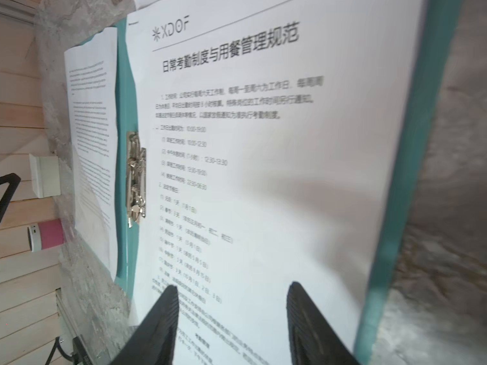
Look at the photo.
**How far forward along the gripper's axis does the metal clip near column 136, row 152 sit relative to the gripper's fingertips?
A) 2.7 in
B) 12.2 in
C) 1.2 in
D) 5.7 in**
D) 5.7 in

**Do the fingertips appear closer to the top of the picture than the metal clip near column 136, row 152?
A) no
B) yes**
A) no

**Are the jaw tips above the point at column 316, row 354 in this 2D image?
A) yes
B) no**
A) yes

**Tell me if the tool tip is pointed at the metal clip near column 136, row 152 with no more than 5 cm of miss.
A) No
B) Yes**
A) No

